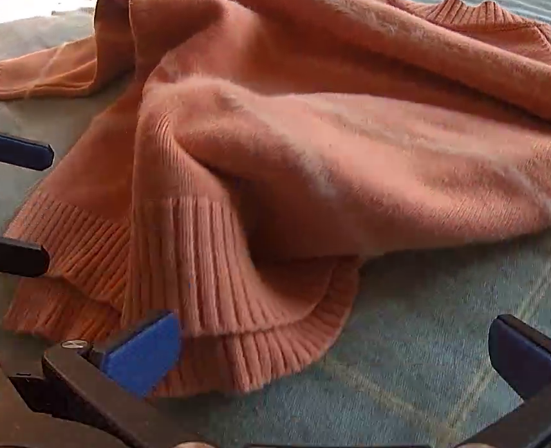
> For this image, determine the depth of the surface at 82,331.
24.0 cm.
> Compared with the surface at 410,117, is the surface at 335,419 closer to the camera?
Yep.
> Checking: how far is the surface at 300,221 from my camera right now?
21.1 cm.
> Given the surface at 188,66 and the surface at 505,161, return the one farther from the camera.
The surface at 188,66.
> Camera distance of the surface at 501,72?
28.8 cm.
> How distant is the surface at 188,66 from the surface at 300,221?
20.1 cm.
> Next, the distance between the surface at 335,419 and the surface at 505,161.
15.7 cm.
